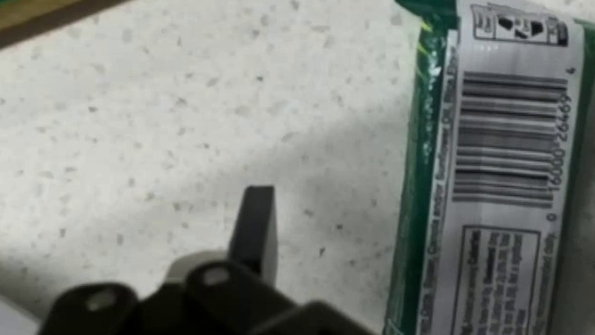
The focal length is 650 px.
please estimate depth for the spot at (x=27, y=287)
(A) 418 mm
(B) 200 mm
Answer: B
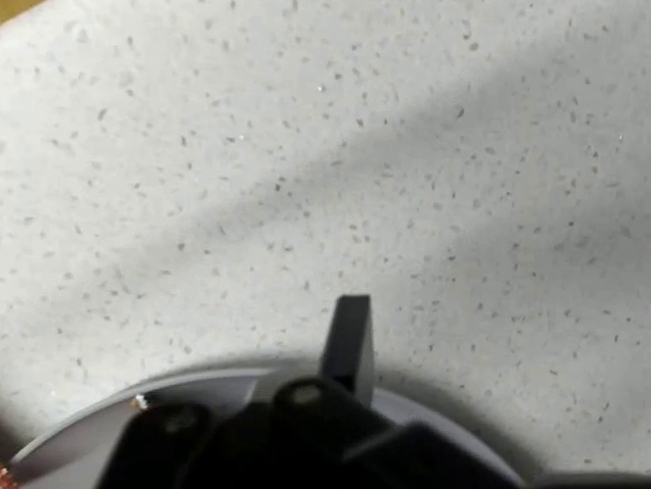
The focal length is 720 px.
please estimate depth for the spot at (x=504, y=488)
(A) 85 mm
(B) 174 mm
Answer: A
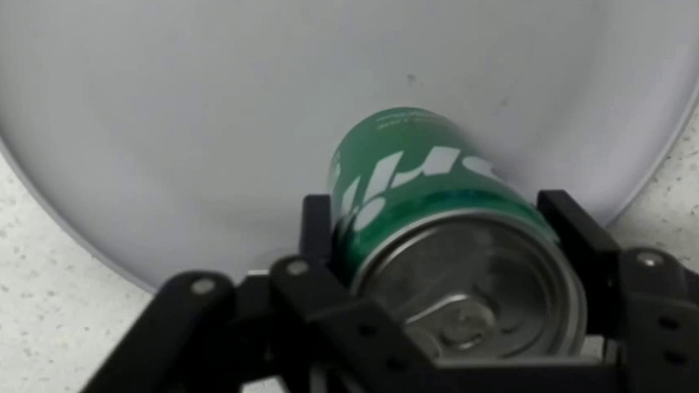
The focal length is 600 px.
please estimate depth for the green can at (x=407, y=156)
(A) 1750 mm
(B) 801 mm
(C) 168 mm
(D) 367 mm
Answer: C
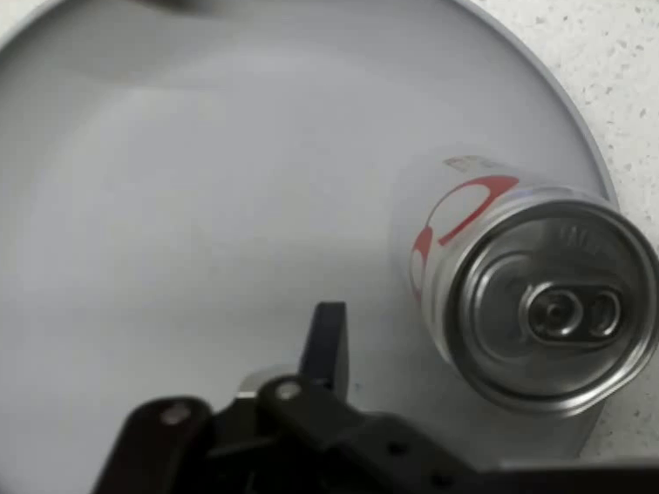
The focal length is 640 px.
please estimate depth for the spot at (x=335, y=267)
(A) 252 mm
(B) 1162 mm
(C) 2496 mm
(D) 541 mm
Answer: A
